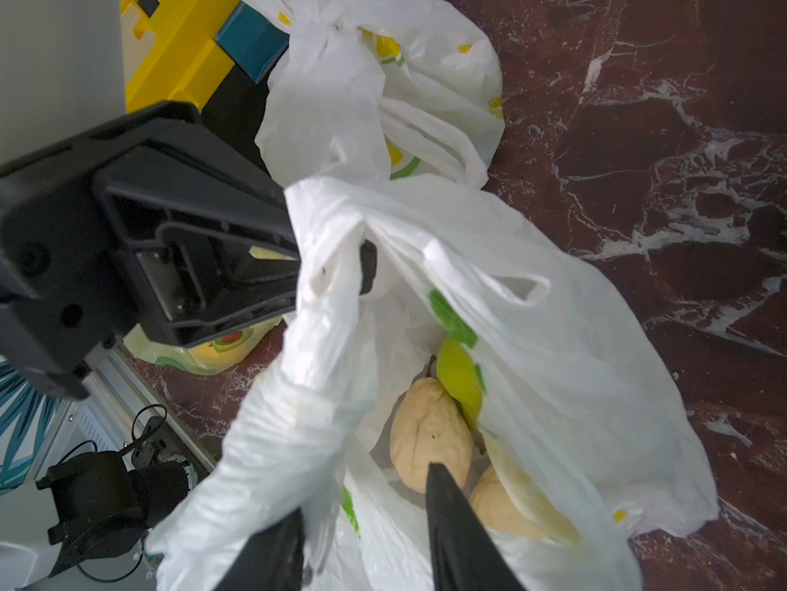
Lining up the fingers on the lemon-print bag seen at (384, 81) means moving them 12 mm to the right and 107 mm up.
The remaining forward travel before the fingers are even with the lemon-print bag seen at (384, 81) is 210 mm.
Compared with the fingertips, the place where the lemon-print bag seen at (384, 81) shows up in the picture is higher.
